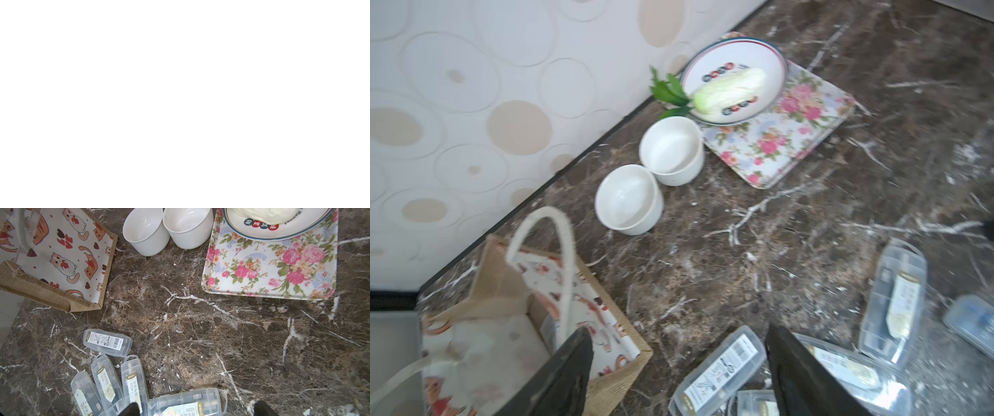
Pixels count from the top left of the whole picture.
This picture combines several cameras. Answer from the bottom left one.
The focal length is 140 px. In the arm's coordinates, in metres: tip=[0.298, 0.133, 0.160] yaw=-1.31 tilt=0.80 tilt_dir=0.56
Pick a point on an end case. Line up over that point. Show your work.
End case: at (186, 410)
Spot straight below the gripper: (223, 390)
Offset right in the image: about -0.059 m
Offset up in the image: about -0.031 m
Image right, in the arm's axes = (cos(yaw), sin(yaw)) = (cos(-1.31), sin(-1.31)) = (0.258, -0.966)
Image up, in the arm's axes = (-sin(yaw), cos(yaw)) = (0.966, 0.258)
Move = offset right * image right + offset up * image up = -0.059 * (0.258, -0.966) + (-0.031) * (0.966, 0.258) = (-0.045, 0.049) m
Target = tip + move = (0.298, 0.133) + (-0.045, 0.049) = (0.253, 0.182) m
Length of the move = sqrt((-0.045)^2 + 0.049^2) = 0.067 m
Already lined up (within 0.02 m)? 0.067 >= 0.02, so no
